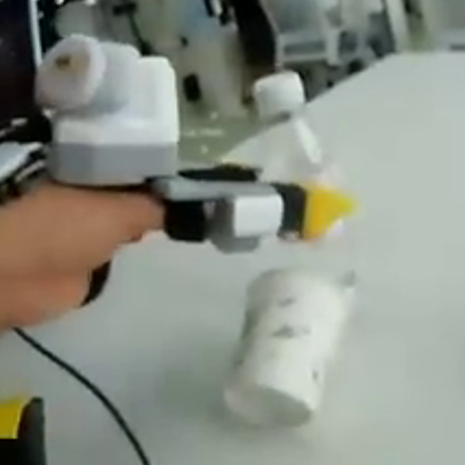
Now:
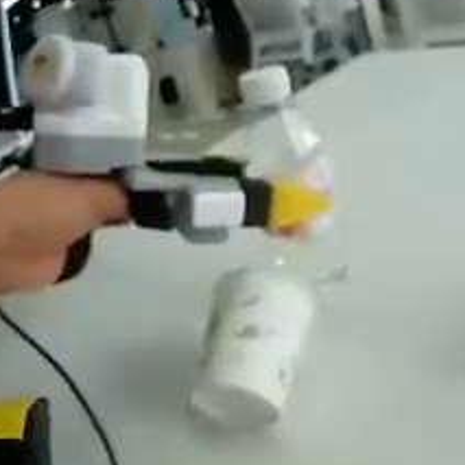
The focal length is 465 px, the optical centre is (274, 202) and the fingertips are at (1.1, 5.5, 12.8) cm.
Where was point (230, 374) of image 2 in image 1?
[264, 374]
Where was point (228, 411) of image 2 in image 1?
[260, 411]
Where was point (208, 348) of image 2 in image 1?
[243, 347]
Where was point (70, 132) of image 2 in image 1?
[96, 141]
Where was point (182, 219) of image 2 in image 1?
[219, 228]
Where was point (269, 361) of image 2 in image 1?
[303, 360]
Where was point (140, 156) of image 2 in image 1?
[172, 165]
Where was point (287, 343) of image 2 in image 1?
[321, 343]
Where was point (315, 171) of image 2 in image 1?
[329, 179]
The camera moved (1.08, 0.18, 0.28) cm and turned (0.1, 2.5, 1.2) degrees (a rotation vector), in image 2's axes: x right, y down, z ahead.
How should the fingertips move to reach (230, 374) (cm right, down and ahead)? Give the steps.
In image 1: (264, 374)
Lens distortion: too large to triangulate
Depth by eye ≈ 23.9 cm
Right of the camera ≈ -2.4 cm
Down from the camera ≈ 9.3 cm
Offset = (right, down, depth) − fingertips = (-2.4, 9.3, 23.9) − (1.1, 5.5, 12.8) = (-3.5, 3.8, 11.1) cm
Between the fingers? no
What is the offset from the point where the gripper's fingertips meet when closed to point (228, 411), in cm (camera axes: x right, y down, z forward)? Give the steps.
In image 1: (260, 411)
Lens distortion: too large to triangulate
Depth by eye ≈ 25.1 cm
Right of the camera ≈ -2.7 cm
Down from the camera ≈ 12.2 cm
Offset = (right, down, depth) − fingertips = (-2.7, 12.2, 25.1) − (1.1, 5.5, 12.8) = (-3.8, 6.7, 12.3) cm
Between the fingers? no
